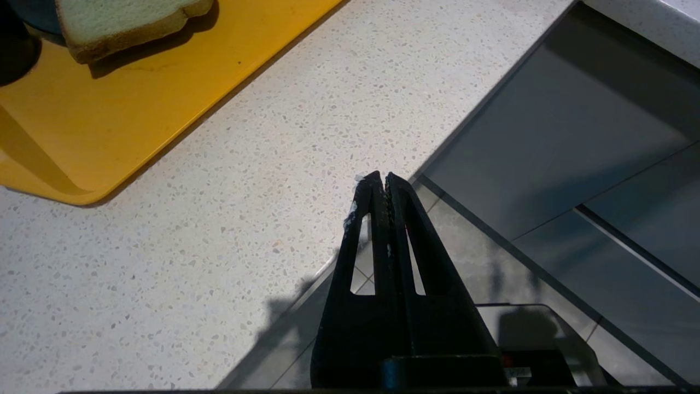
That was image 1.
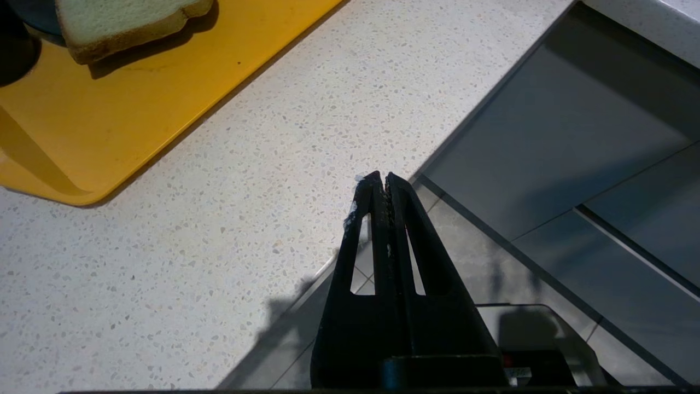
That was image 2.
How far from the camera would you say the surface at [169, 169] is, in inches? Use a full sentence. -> The camera is separated from the surface at [169, 169] by 11.5 in.
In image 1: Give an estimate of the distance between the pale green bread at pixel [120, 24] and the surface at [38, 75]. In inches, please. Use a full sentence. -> The straight-line distance between the pale green bread at pixel [120, 24] and the surface at [38, 75] is 4.0 in.
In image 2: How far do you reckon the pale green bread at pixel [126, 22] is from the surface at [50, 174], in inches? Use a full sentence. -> In the real scene, the pale green bread at pixel [126, 22] and the surface at [50, 174] are separated by 5.6 in, point to point.
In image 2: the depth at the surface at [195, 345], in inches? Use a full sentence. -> The range from the camera to the surface at [195, 345] is 9.8 in.
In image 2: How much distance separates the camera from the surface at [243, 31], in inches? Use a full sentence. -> Along the camera's viewing axis, the surface at [243, 31] is 13.3 in out.
